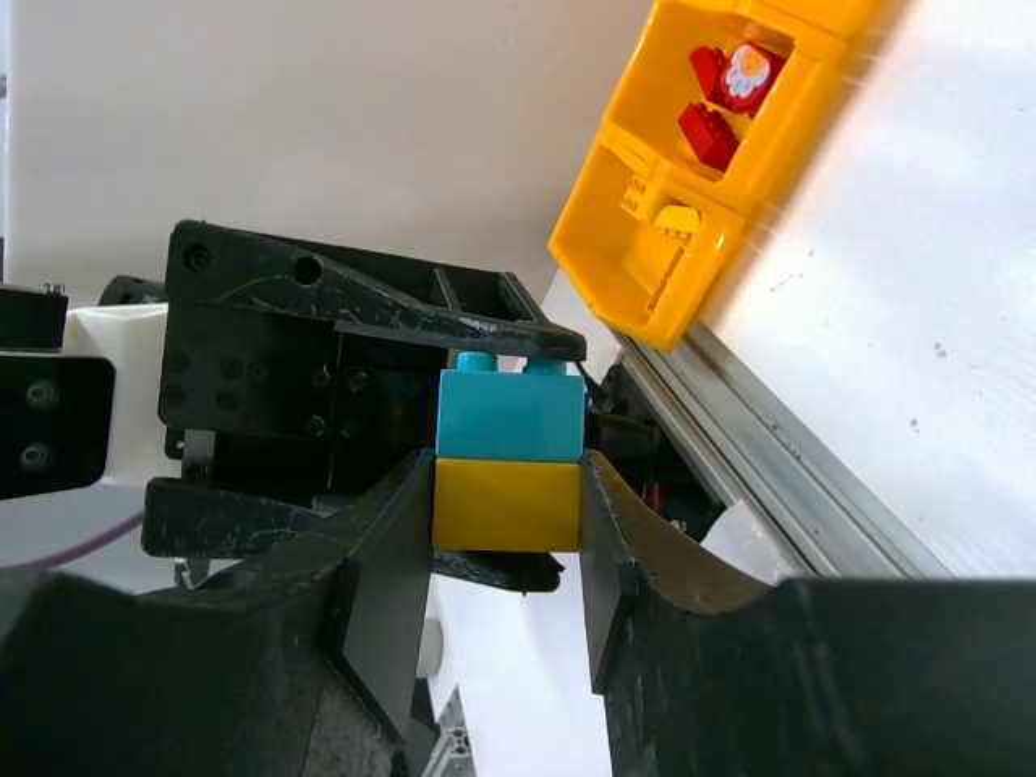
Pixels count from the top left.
Is the teal lego @ 505,416 skinnier than 4 centimetres? -> yes
Tell me whether the small yellow plastic brick @ 677,219 needs to go down or up in the image to reach the teal lego @ 505,416. -> down
In this photo, which way must the yellow lego @ 494,505 travel vertically to reach the small yellow plastic brick @ 677,219: up or down? -> up
Seen from the wrist camera, is moving the small yellow plastic brick @ 677,219 toward the yellow lego @ 494,505 a move to the right or to the left? -> left
Compared to the small yellow plastic brick @ 677,219, does the teal lego @ 505,416 lie to the left or the right in this wrist-camera image? -> left
